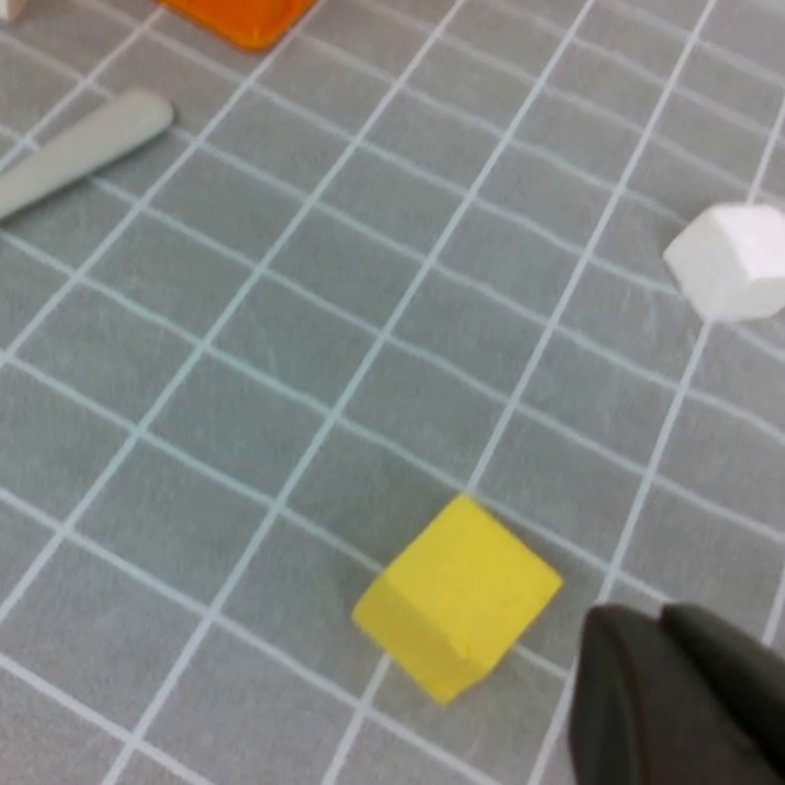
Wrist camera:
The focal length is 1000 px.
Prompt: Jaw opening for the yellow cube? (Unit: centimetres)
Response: I'd estimate 4.5 cm.

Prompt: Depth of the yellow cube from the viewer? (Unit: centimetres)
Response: Roughly 24.2 cm.

